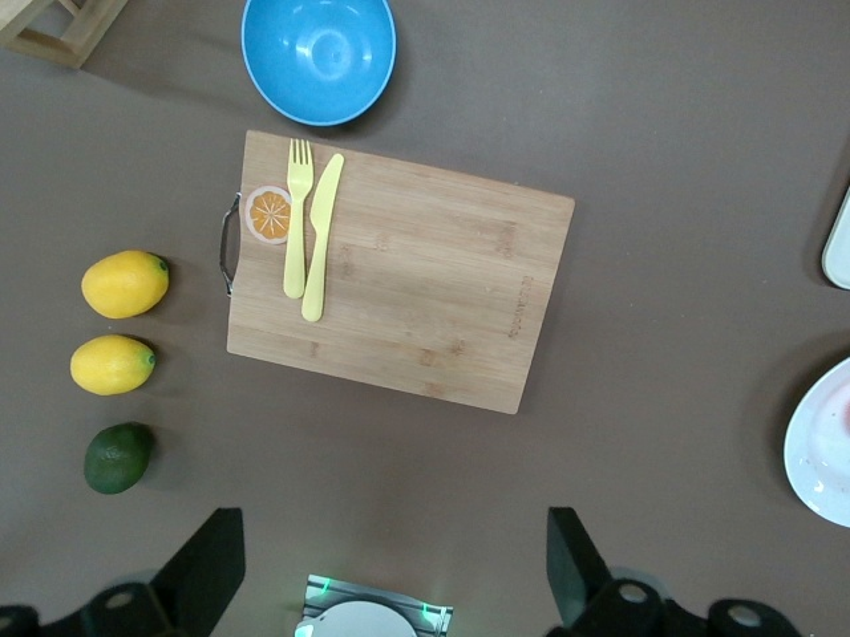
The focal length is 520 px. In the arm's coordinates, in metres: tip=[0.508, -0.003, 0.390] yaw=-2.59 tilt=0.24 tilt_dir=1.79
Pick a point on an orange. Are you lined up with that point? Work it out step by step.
Orange: at (267, 206)
Spot straight below the gripper: (448, 267)
Error right in the image ≈ -0.182 m
Error up in the image ≈ 0.065 m
Image right, in the arm's axes = (cos(yaw), sin(yaw)) = (cos(-2.59), sin(-2.59)) = (-0.852, -0.524)
Image up, in the arm's axes = (-sin(yaw), cos(yaw)) = (0.524, -0.852)
Move = error right × image right + error up × image up = -0.182 × (-0.852, -0.524) + 0.065 × (0.524, -0.852) = (0.189, 0.040) m
New position = tip + move = (0.508, -0.003) + (0.189, 0.040) = (0.697, 0.037) m
Length of the move = √(0.189² + 0.040²) = 0.193 m
Lined up (within 0.02 m)? 0.193 ≥ 0.02, so no
